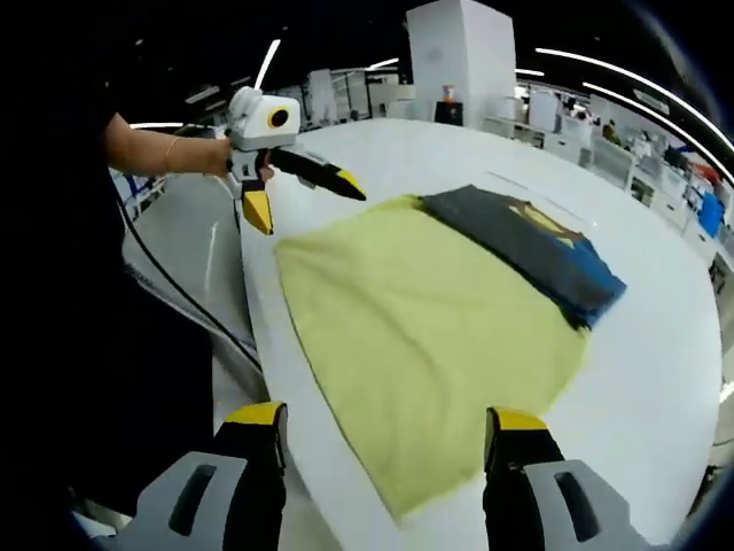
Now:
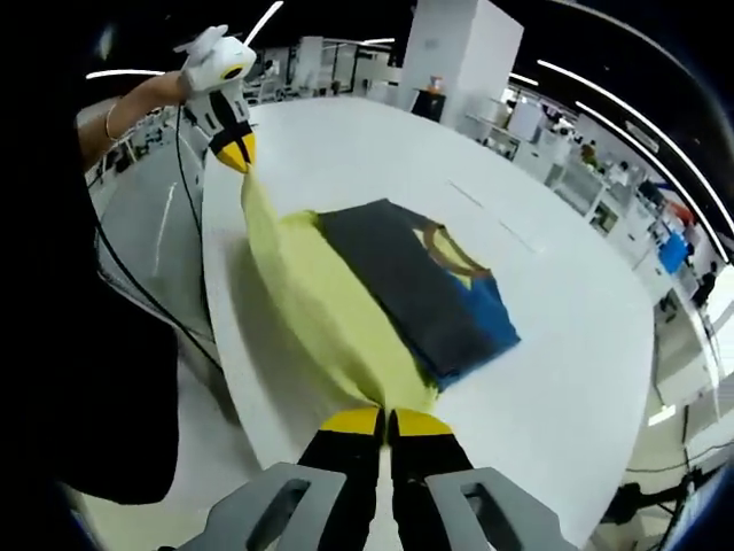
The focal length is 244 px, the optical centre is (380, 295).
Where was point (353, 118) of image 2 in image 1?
[381, 135]
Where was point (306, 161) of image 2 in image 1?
hidden
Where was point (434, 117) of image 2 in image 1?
[458, 124]
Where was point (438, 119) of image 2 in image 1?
[463, 125]
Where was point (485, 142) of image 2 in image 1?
[513, 140]
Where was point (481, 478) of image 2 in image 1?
on the gripper
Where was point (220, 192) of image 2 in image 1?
hidden
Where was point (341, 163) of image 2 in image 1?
[379, 170]
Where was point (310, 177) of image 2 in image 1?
hidden
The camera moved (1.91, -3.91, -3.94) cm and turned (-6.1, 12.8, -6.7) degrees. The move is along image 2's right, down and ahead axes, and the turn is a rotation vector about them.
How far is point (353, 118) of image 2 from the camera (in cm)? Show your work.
In image 1: (381, 135)
Lens distortion: too large to triangulate
Depth ≈ 91.8 cm
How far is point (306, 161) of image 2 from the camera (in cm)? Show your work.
In image 1: hidden, so can't triangulate
Depth ≈ 53.0 cm
